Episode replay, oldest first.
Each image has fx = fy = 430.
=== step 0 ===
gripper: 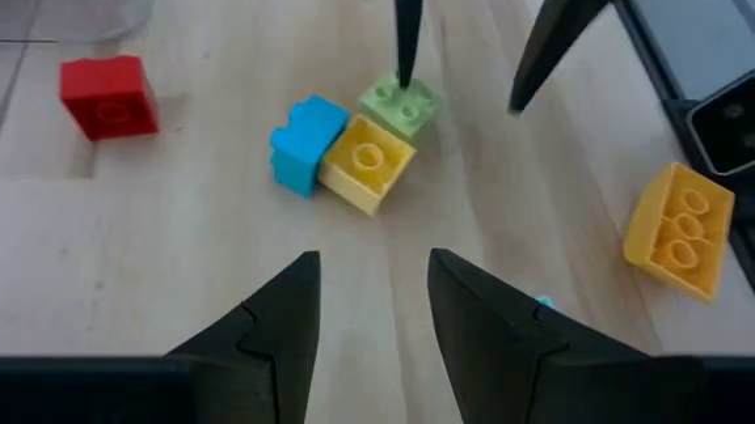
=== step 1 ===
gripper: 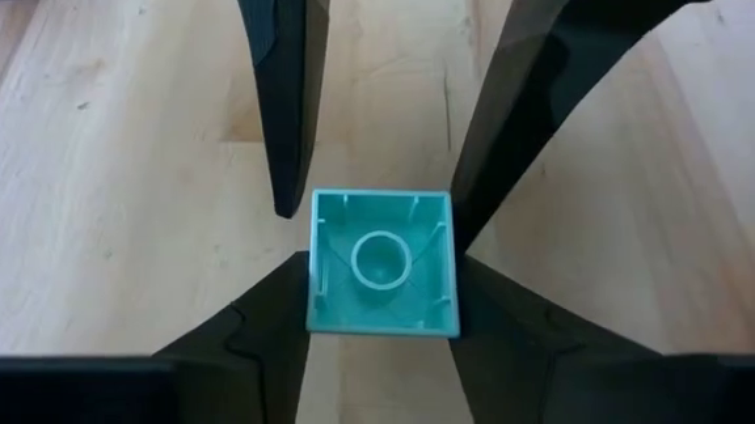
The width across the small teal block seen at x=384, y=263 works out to 3.0 cm.
